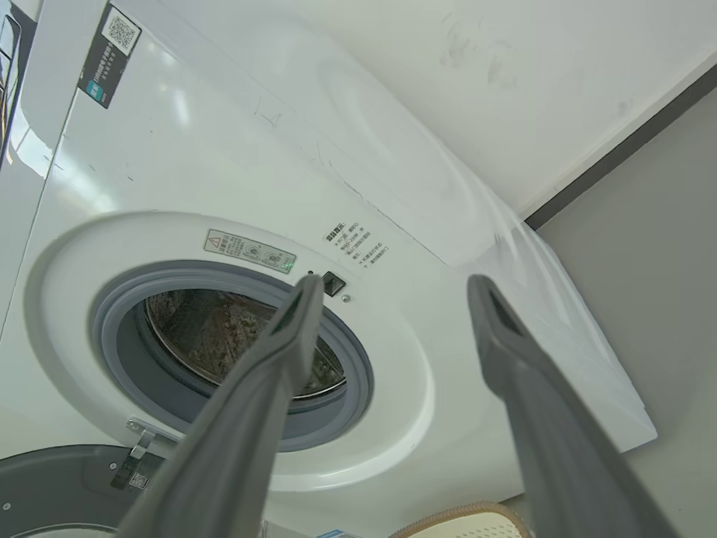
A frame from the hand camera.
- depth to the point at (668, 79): 69.4 centimetres
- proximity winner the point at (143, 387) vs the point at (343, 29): the point at (143, 387)
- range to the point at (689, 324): 49.6 centimetres
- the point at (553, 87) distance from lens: 74.5 centimetres
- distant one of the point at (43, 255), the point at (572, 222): the point at (572, 222)
